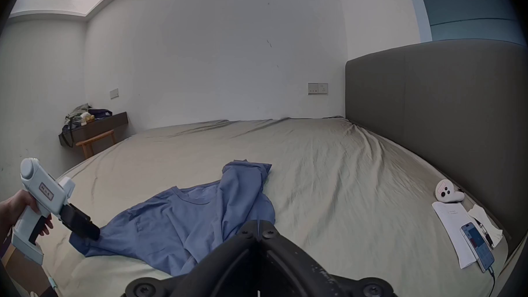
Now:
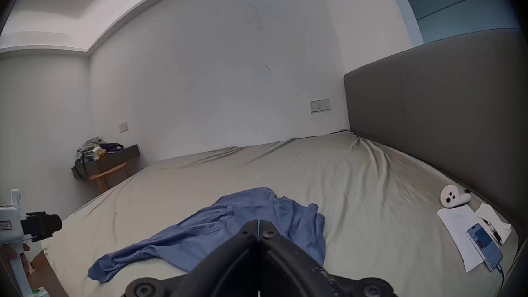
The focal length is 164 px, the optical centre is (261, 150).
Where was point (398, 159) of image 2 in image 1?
[393, 149]
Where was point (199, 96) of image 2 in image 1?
[195, 65]
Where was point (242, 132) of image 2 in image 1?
[235, 106]
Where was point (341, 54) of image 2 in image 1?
[346, 41]
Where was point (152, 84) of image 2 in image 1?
[147, 50]
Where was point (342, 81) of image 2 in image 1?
[344, 68]
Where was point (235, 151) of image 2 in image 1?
[226, 124]
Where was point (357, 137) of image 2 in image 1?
[352, 125]
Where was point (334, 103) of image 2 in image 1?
[332, 88]
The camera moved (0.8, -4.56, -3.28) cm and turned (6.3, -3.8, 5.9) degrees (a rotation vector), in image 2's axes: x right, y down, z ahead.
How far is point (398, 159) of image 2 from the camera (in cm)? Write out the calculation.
In image 1: (393, 149)
Lens distortion: too large to triangulate
Depth ≈ 61.1 cm
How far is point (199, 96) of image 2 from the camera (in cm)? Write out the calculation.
In image 1: (195, 65)
Lens distortion: too large to triangulate
Depth ≈ 140.5 cm
